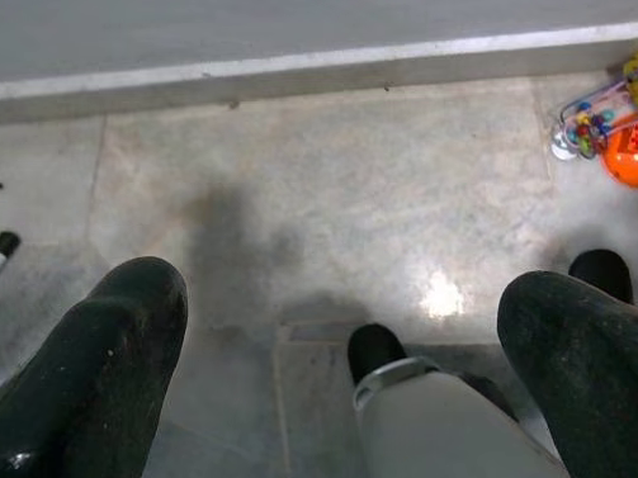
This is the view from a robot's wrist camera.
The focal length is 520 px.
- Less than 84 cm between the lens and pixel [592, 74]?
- yes
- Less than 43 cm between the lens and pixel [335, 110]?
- no
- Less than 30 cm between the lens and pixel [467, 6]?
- no
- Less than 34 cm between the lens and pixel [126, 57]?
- no
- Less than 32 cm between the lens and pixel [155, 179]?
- no
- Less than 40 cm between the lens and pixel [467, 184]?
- no
